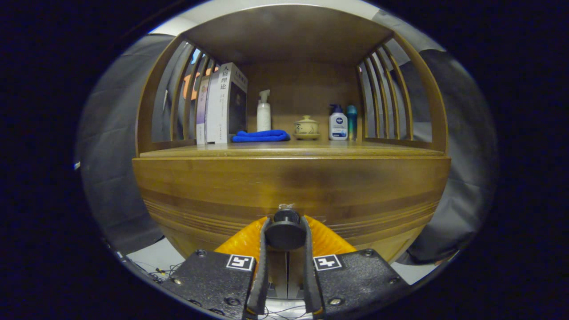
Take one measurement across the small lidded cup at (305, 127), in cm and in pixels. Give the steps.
True span ~ 6.9 cm
Edge pixels: (294, 127), (318, 127)
Apparent span = 318 - 294 = 24 px
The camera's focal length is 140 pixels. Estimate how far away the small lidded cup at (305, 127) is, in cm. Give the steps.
Distance from the camera = focal length * true span / apparent span = 140 * 6.9 / 24 = 40.2 cm
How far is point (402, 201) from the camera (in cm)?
13.1
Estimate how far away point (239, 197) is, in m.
0.14
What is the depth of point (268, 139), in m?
0.33
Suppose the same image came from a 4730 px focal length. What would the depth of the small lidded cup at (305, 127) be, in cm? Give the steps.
Distance from the camera = focal length * true span / apparent span = 4730 * 6.9 / 24 = 1359.9 cm
